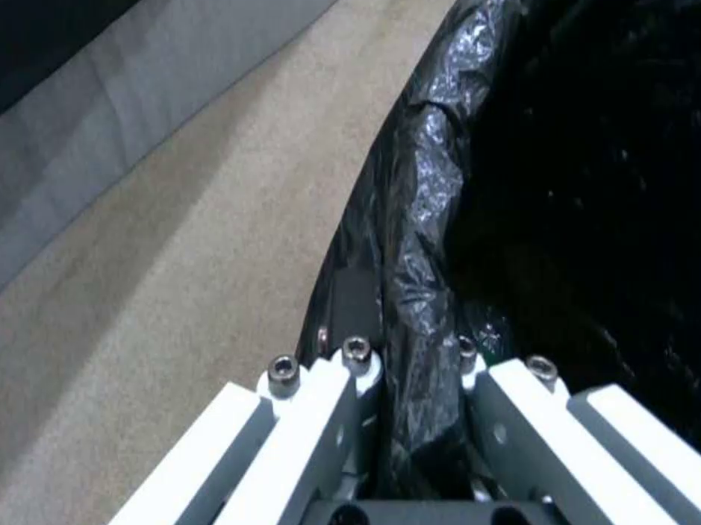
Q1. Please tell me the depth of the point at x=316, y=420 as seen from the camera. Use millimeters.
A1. 76 millimeters.

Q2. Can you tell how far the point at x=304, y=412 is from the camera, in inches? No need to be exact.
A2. 3 inches.

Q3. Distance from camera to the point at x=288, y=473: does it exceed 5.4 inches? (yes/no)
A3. No.

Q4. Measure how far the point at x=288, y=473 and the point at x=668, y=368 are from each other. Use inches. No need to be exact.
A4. 9 inches.

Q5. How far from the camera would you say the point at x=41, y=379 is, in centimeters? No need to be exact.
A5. 40 centimeters.

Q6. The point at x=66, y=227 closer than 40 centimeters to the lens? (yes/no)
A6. No.

